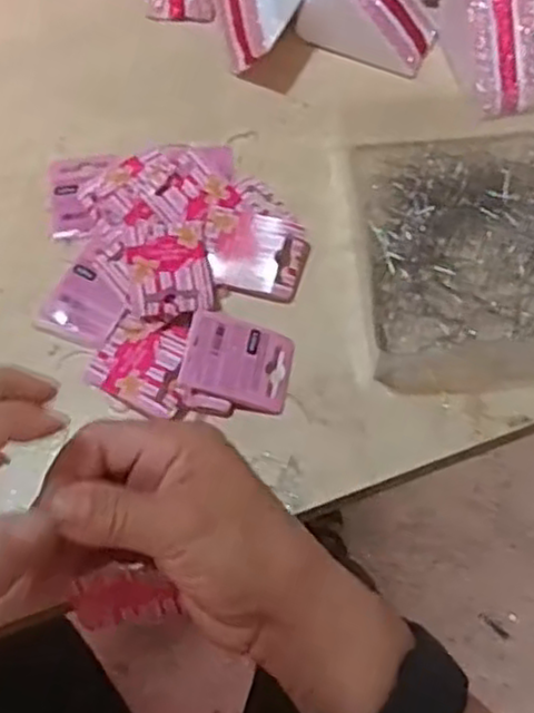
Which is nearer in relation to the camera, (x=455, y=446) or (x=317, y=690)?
(x=317, y=690)

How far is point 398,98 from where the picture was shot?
1.714 feet

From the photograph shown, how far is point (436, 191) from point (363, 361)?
0.124 m

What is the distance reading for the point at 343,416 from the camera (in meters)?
0.436

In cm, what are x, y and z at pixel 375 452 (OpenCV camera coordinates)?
(5.8, 5.2, 42.5)

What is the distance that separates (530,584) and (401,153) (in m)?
0.823

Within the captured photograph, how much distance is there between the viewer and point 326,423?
43.5 centimetres

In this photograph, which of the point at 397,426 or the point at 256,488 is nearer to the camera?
the point at 256,488

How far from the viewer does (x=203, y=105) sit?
53.1 centimetres

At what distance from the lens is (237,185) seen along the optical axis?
490 millimetres

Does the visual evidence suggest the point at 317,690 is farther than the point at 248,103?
No

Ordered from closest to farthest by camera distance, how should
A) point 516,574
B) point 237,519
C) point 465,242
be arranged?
point 237,519
point 465,242
point 516,574

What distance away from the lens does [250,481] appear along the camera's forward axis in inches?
11.66

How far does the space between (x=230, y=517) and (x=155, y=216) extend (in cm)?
23.6

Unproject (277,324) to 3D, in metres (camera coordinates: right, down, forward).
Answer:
(0.006, -0.019, 0.465)

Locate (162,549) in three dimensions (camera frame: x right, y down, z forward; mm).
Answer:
(-37, 69, 280)

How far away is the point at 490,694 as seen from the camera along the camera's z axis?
1.064 meters

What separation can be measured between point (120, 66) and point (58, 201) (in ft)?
0.422

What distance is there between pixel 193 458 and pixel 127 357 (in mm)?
153

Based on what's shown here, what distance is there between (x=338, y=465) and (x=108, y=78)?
317 mm

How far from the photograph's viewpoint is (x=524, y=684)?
3.523ft

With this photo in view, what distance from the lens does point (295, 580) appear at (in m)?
0.286

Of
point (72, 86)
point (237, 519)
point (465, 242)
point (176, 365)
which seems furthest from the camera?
point (72, 86)
